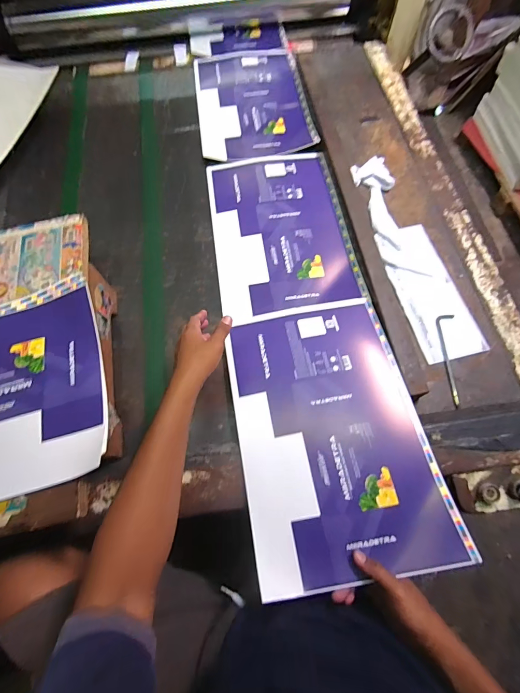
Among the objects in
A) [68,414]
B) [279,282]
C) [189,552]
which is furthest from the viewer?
[189,552]

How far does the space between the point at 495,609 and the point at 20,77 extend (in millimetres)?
2033

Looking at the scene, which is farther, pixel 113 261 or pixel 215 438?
pixel 113 261

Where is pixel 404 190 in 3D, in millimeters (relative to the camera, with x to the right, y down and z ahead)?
(343, -369, 781)

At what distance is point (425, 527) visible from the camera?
460 mm

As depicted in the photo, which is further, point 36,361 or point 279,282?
point 279,282

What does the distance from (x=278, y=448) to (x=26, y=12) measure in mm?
1389

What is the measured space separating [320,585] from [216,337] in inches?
14.70

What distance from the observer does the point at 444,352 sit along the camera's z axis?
61.1 centimetres

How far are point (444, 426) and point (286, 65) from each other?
106.9 centimetres

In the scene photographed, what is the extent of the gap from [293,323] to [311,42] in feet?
3.178

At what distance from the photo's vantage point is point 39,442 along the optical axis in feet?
1.447

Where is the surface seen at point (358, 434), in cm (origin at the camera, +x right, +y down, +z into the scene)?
(15.7, 14.0, 52.4)

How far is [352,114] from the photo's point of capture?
888 millimetres

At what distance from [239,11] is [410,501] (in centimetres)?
140.6

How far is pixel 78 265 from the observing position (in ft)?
1.833

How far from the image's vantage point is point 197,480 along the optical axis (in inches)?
20.78

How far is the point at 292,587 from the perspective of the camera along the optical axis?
444mm

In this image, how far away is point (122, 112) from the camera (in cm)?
90.8

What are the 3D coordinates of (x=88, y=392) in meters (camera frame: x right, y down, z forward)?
(-0.241, 0.065, 0.464)

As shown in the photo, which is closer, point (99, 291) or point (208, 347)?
point (208, 347)

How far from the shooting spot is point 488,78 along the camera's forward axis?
5.640ft

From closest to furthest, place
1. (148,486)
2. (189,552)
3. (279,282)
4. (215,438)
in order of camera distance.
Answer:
(148,486)
(215,438)
(279,282)
(189,552)
